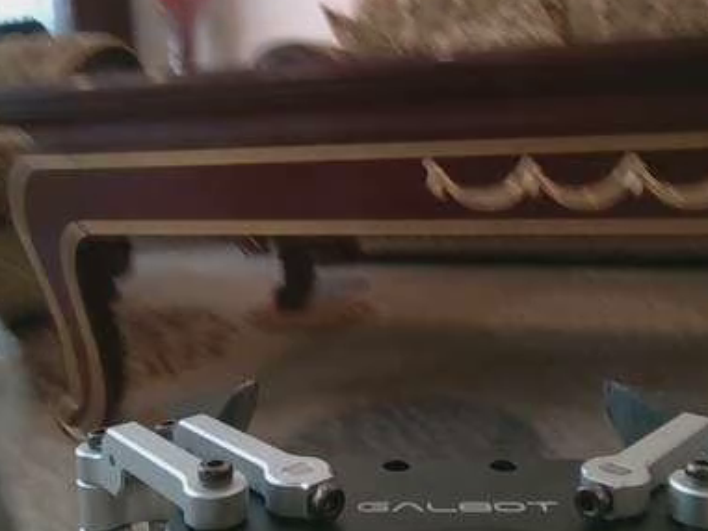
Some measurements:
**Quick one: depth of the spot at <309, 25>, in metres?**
3.00

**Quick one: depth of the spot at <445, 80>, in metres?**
0.78

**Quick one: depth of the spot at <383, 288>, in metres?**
1.86

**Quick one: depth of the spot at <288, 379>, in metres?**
1.28

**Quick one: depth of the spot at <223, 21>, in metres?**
3.12

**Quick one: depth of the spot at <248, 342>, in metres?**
1.50

